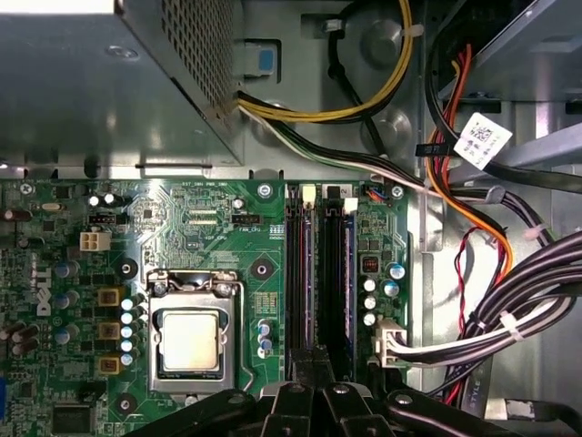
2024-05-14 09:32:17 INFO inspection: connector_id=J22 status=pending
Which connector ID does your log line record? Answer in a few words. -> J22
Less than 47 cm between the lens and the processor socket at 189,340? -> Yep.
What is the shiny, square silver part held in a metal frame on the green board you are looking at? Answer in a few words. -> A computer processor (CPU)
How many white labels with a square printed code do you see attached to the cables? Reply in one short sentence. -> There is one white label with a square printed code.
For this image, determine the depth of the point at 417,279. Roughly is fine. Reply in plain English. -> About 20 cm.
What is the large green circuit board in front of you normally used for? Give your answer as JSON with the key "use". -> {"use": "connecting a computer's main components so they can work together"}
